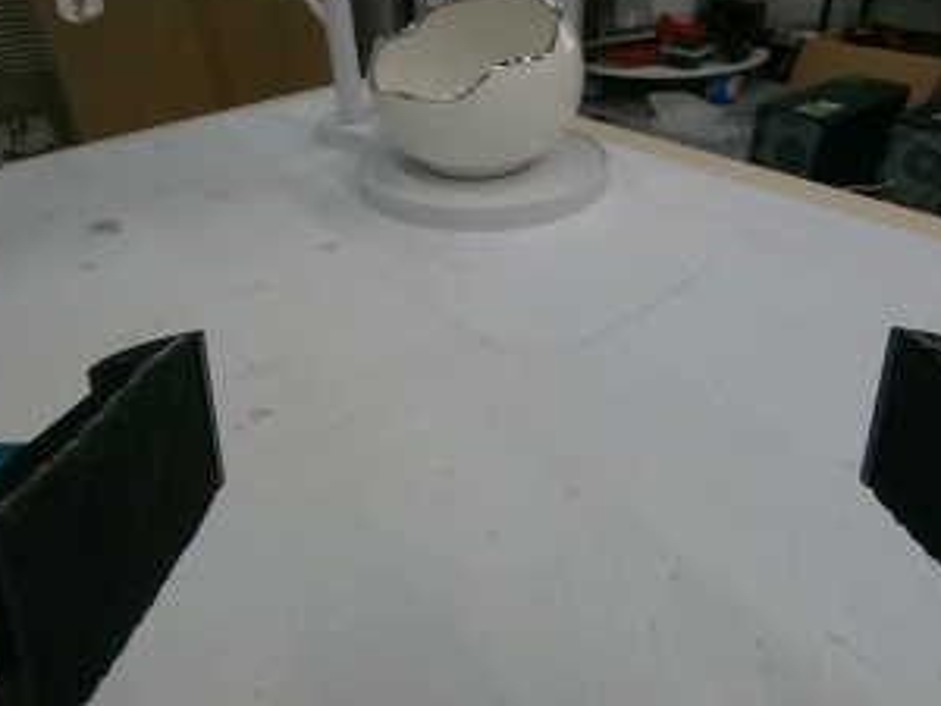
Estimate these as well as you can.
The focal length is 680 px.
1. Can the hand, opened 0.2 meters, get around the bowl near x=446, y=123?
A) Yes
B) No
A) Yes
